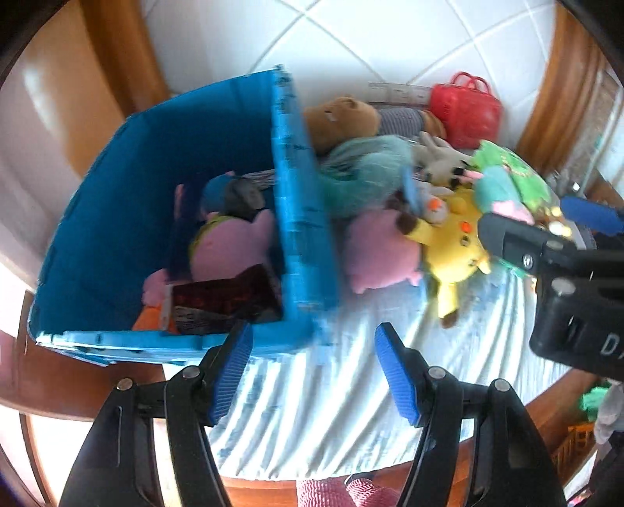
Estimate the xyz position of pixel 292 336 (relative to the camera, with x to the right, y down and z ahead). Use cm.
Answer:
(-1.2, 4.5, 14.7)

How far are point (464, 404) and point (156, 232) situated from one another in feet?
2.084

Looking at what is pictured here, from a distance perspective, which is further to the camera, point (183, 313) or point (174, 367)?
point (174, 367)

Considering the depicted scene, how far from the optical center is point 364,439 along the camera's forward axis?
334 mm

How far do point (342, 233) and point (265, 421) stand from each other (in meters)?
0.409

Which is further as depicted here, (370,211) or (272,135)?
(272,135)

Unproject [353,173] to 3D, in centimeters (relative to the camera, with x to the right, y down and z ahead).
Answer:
(8.1, -17.7, 44.2)

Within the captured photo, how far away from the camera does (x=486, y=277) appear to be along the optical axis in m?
0.459

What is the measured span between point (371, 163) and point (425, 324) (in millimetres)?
330

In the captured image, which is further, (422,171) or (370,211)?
(422,171)

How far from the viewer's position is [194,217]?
0.515 m

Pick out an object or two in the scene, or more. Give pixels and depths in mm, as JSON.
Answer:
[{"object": "red handbag", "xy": [468, 109], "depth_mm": 543}, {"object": "blue plastic crate", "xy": [296, 218], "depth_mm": 178}, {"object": "pale striped sheet", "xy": [332, 410], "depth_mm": 365}, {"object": "dark box", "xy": [222, 300], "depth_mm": 346}, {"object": "brown bear", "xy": [343, 121], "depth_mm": 561}, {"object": "pink plush", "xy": [230, 250], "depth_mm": 402}]

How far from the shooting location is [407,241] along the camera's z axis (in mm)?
387

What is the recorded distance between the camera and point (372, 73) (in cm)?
58.9

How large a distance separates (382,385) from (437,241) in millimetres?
279

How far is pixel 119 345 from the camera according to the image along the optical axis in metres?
0.146

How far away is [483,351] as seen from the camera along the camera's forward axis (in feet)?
1.254

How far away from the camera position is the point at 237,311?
0.347m
